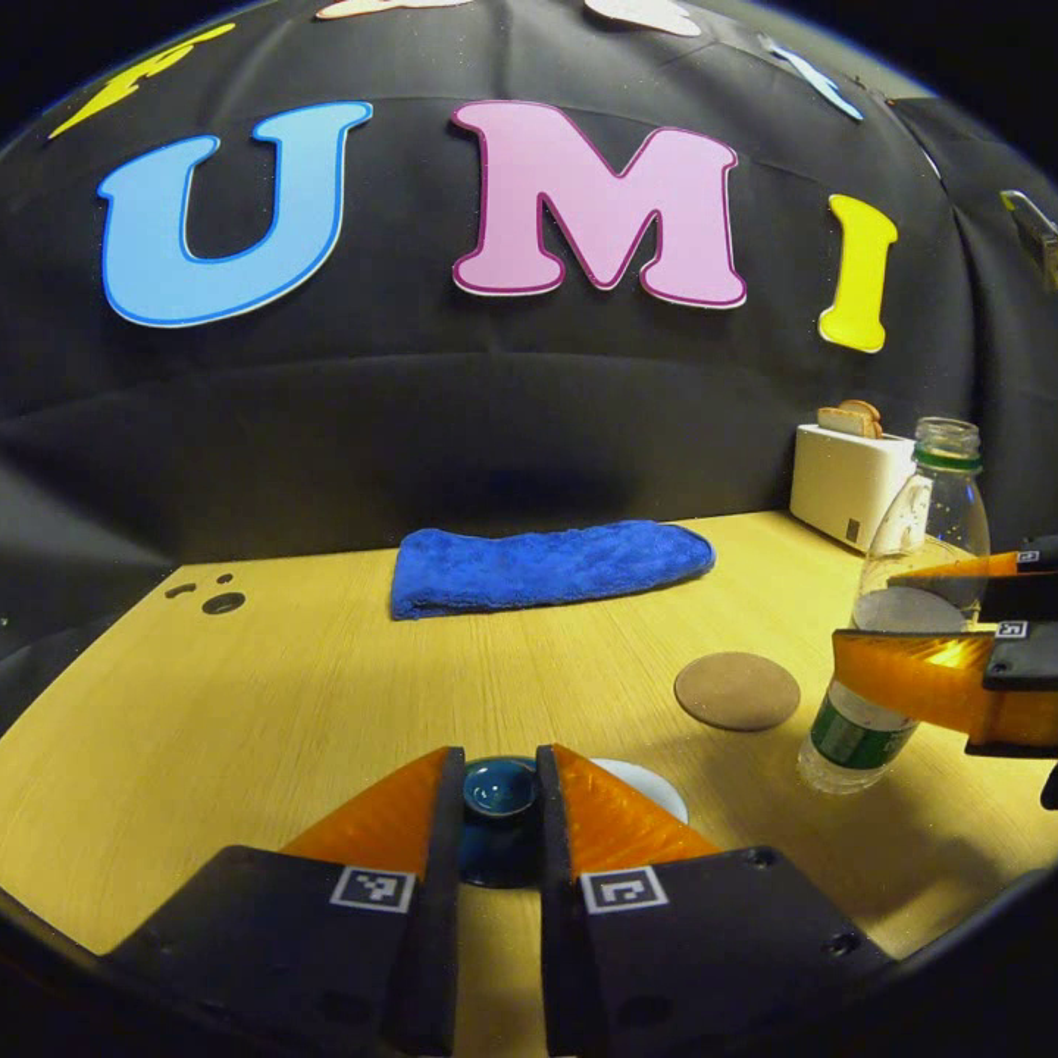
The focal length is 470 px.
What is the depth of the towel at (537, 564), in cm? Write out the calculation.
Physical size ≈ 33.3 cm
Opposite edges: (394, 576), (712, 551)
Size in pixels = √((712 - 394)² + (576 - 551)²) = 319 px
Depth = focal length × physical size / size in pixels = 470 × 33.3 / 319 = 49.1 cm
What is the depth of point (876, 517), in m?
0.429
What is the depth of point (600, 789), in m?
0.105
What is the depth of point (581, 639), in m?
0.383
